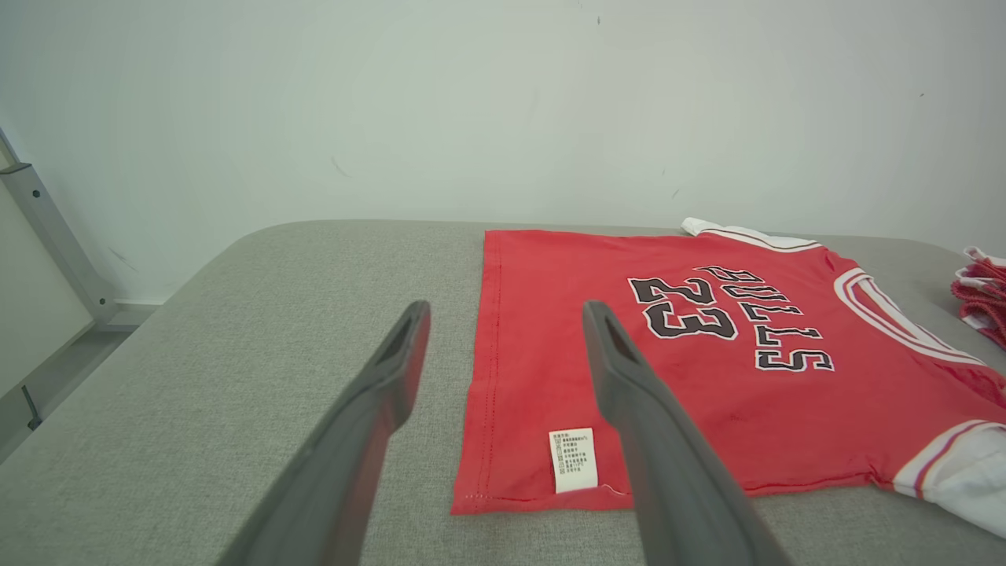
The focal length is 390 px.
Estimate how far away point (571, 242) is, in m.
0.437
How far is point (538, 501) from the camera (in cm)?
20.3
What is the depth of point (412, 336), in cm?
9.4
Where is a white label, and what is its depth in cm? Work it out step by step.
Position in the image: (571, 460)
Endpoints: (552, 462), (594, 457)
Size in pixels = √((594 - 552)² + (462 - 457)²) = 42 px
Physical size ≈ 2.5 cm
Distance from the camera = focal length · physical size / size in pixels = 390 · 2.5 / 42 = 23.2 cm
